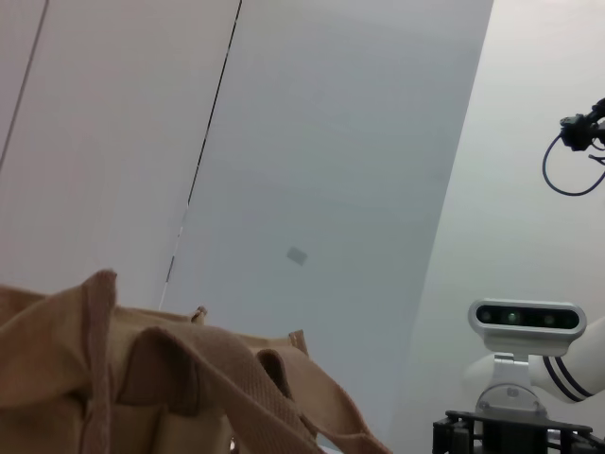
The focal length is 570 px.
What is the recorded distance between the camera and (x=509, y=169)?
2.171 meters

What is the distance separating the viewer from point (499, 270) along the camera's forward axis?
2.050 m

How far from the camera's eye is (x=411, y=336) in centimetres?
82.1

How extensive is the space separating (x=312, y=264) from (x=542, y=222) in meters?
1.477

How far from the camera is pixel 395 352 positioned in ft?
2.689

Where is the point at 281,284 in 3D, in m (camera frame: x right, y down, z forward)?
(-0.023, 0.083, 0.869)

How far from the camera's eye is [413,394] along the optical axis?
1.807m

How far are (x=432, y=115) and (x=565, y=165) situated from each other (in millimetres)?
1375

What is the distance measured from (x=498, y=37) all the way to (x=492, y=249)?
925mm

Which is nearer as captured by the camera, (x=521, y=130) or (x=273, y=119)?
(x=273, y=119)

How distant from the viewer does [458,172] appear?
221.1 centimetres

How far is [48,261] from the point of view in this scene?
25.51 inches

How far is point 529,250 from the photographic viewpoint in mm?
2045

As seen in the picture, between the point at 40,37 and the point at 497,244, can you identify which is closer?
the point at 40,37

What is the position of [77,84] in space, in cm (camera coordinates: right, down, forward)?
(-23.6, -15.7, 62.9)

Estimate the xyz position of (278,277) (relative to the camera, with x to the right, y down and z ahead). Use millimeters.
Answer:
(-27, 73, 872)

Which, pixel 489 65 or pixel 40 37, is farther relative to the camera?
pixel 489 65

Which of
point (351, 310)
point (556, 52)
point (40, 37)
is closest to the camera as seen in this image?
point (40, 37)

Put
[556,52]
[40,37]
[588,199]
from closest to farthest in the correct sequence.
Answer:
[40,37] < [588,199] < [556,52]

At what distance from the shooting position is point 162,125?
809 millimetres

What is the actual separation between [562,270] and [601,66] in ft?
2.776

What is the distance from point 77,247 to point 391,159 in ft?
1.497

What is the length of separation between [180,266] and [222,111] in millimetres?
260
